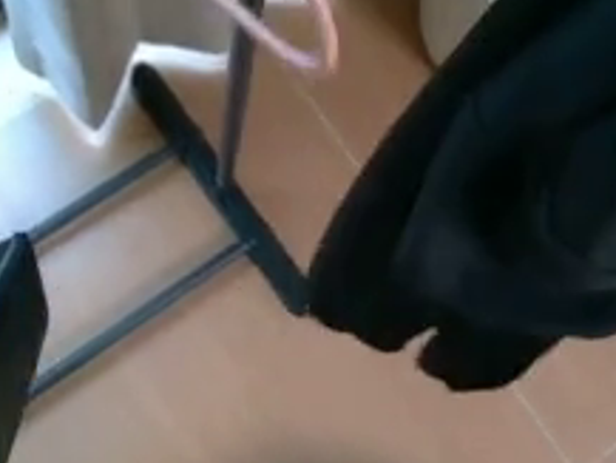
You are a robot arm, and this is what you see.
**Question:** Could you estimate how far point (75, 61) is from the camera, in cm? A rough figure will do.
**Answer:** 103 cm or so.

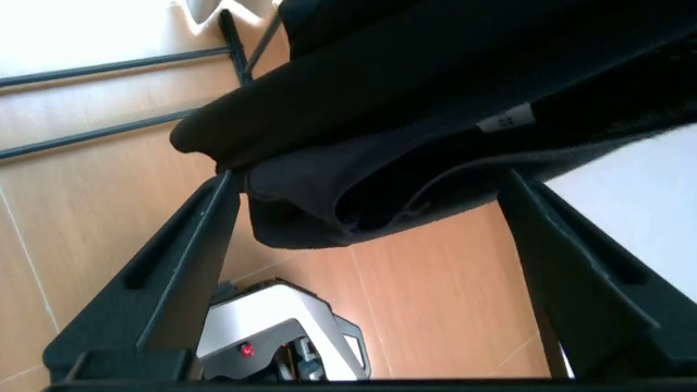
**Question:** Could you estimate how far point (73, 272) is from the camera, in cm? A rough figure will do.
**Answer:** 87 cm or so.

